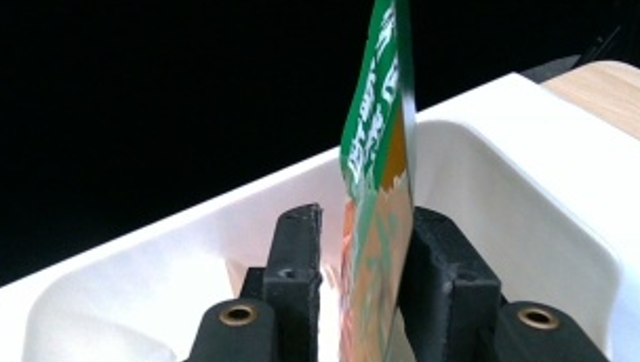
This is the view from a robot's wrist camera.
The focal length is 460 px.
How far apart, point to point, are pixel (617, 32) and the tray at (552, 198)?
129.0 cm

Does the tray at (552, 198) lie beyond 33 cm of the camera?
No

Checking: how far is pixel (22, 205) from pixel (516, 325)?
112.1 cm

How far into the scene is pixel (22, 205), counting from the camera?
96.7 cm

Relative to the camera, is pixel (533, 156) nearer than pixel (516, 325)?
No

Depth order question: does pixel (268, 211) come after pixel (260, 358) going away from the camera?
Yes

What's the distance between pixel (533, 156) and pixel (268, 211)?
22.1 cm

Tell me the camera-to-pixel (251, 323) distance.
6.9 cm

